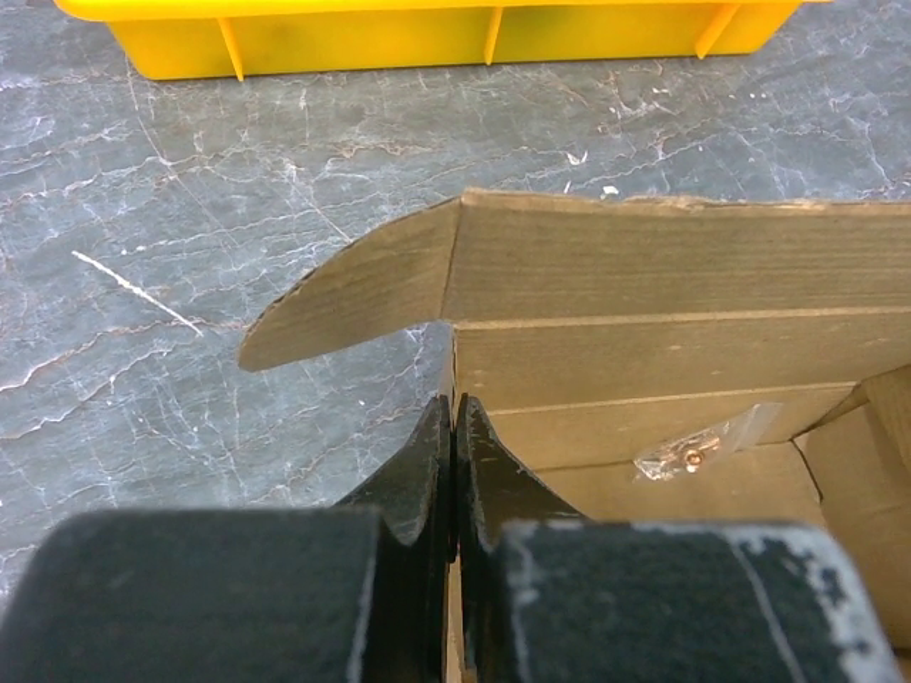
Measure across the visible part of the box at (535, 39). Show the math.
Actual size ≈ 33.8 cm
Edges: (117, 39), (767, 39)
Size in pixels = 767 - 117 = 650 px
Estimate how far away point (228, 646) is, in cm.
2.9
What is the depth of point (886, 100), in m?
0.338
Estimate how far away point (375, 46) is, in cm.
27.2
